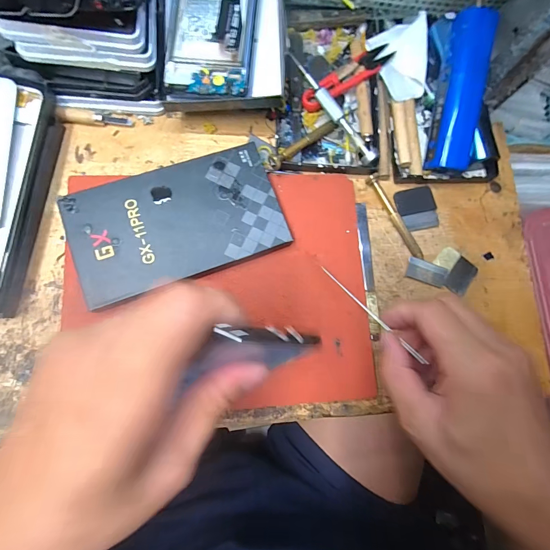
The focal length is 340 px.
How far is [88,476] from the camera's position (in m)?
0.124

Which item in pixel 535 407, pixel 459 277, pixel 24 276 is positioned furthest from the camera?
pixel 459 277

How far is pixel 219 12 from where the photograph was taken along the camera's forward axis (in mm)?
275

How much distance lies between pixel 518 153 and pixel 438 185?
0.674 ft

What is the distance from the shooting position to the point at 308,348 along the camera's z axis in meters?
0.186

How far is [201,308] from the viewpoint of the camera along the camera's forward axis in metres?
0.133

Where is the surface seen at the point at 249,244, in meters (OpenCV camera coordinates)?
(-0.021, -0.026, 0.283)

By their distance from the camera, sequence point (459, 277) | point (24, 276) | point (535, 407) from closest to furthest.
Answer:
point (535, 407), point (24, 276), point (459, 277)

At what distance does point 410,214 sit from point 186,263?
0.707ft

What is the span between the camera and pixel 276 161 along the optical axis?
0.970 ft

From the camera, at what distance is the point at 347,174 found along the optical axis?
32.7 centimetres

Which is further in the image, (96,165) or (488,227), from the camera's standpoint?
(488,227)

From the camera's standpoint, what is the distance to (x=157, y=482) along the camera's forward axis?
14.4cm

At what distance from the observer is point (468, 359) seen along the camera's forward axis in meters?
0.181

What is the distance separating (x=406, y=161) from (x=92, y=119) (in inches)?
11.44

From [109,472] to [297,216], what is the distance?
23.7 cm

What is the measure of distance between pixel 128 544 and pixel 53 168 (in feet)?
1.278

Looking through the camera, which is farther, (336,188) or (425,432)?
(336,188)

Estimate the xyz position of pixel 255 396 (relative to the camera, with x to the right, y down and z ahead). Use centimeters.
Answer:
(-1.6, 10.0, 27.7)

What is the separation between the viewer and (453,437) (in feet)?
0.603

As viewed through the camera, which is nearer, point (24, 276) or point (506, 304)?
point (24, 276)

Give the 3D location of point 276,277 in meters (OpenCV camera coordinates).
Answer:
(0.001, 0.002, 0.297)

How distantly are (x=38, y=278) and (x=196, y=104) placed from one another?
7.67 inches
